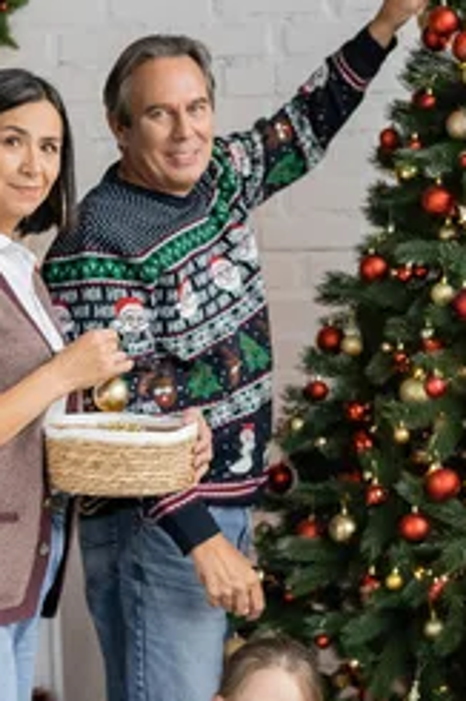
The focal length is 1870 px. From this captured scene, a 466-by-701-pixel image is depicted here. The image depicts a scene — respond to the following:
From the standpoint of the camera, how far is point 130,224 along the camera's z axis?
10.6 feet

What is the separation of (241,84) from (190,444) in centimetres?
142

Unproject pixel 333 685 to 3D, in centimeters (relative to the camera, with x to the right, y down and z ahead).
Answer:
(18, 59, 330)

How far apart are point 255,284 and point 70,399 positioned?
45cm

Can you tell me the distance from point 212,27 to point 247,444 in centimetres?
124

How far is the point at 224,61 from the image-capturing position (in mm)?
4179

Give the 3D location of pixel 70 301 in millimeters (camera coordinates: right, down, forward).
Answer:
(-278, -82, 3236)

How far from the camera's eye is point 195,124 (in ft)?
10.6

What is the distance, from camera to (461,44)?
308 cm

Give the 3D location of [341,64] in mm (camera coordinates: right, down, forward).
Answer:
(201, -525, 3468)

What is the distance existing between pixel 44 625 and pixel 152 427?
4.71 ft

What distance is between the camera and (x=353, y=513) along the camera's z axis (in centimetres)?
321

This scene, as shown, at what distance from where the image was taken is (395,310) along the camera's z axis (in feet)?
10.7

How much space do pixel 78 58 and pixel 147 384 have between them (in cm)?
130

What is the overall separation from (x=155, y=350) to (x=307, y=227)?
100 centimetres

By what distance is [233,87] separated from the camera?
4179mm

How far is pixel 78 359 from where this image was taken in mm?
2912

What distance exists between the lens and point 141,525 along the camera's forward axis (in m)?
3.27
